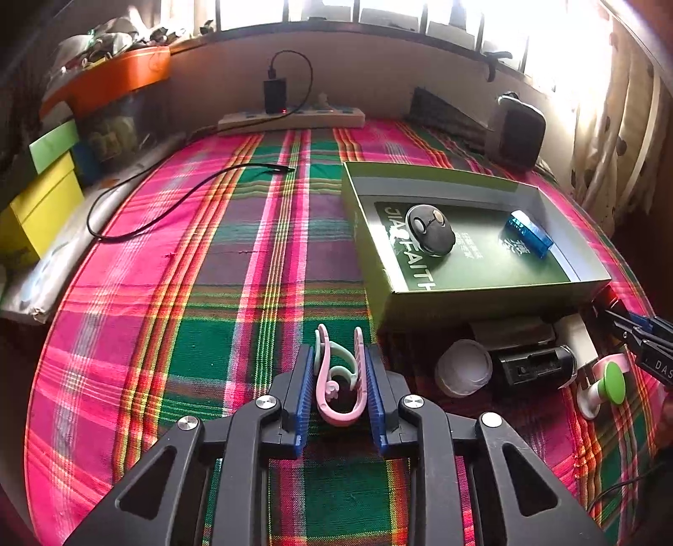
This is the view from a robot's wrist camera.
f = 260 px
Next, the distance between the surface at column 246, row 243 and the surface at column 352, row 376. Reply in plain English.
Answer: Estimated: 12.5 centimetres.
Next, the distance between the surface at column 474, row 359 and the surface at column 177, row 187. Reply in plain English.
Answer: Estimated: 31.6 centimetres.
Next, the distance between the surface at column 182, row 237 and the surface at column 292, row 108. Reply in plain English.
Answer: Estimated: 34.6 centimetres.
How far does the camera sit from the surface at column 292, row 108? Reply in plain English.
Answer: The camera is 38.4 centimetres from the surface at column 292, row 108.
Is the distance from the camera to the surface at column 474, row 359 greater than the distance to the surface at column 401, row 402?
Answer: yes
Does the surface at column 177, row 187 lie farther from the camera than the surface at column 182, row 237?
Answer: yes
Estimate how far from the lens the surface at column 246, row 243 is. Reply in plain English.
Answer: Maybe 18.2 centimetres.
